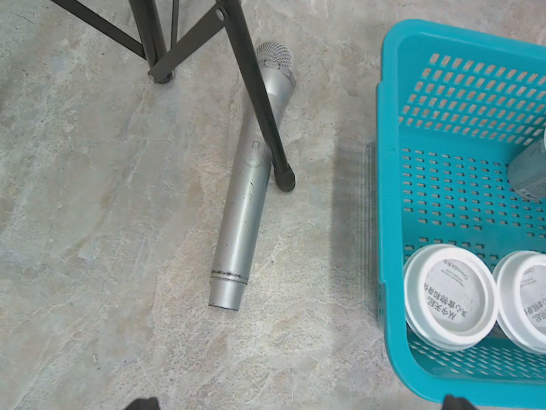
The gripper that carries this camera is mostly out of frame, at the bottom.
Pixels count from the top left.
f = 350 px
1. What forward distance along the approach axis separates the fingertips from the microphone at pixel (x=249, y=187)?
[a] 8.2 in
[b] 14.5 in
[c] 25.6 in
[a] 8.2 in
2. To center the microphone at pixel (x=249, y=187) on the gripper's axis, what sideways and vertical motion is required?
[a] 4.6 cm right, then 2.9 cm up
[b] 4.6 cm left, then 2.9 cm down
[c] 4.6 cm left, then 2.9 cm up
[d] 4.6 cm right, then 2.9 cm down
[b] 4.6 cm left, then 2.9 cm down
